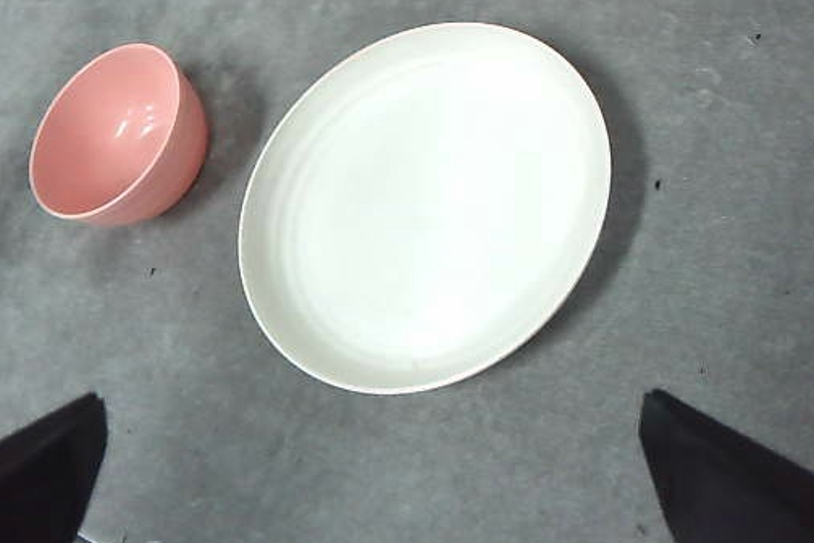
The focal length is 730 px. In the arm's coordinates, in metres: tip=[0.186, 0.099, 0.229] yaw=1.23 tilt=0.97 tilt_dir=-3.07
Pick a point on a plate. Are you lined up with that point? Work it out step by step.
Plate: at (427, 201)
Where the gripper would land, going straight down: (637, 539)
Error right in the picture ≈ -0.077 m
Error up in the picture ≈ 0.164 m
Picture right, in the arm's axes = (cos(yaw), sin(yaw)) = (cos(1.23), sin(1.23)) = (0.334, 0.942)
Picture up, in the arm's axes = (-sin(yaw), cos(yaw)) = (-0.942, 0.334)
Move = error right * picture right + error up * picture up = -0.077 * (0.334, 0.942) + 0.164 * (-0.942, 0.334) = (-0.180, -0.018) m
Target = tip + move = (0.186, 0.099) + (-0.180, -0.018) = (0.006, 0.081) m
Length of the move = sqrt((-0.180)^2 + (-0.018)^2) = 0.181 m
Lined up (within 0.02 m)? 0.181 >= 0.02, so no
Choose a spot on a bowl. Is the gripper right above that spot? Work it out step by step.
Bowl: at (118, 152)
Where the gripper would land, going straight down: (637, 539)
Error right in the picture ≈ -0.298 m
Error up in the picture ≈ 0.253 m
Picture right, in the arm's axes = (cos(yaw), sin(yaw)) = (cos(1.23), sin(1.23)) = (0.334, 0.942)
Picture up, in the arm's axes = (-sin(yaw), cos(yaw)) = (-0.942, 0.334)
Move = error right * picture right + error up * picture up = -0.298 * (0.334, 0.942) + 0.253 * (-0.942, 0.334) = (-0.338, -0.196) m
Target = tip + move = (0.186, 0.099) + (-0.338, -0.196) = (-0.152, -0.097) m
Length of the move = sqrt((-0.338)^2 + (-0.196)^2) = 0.391 m
Lined up (within 0.02 m)? 0.391 >= 0.02, so no
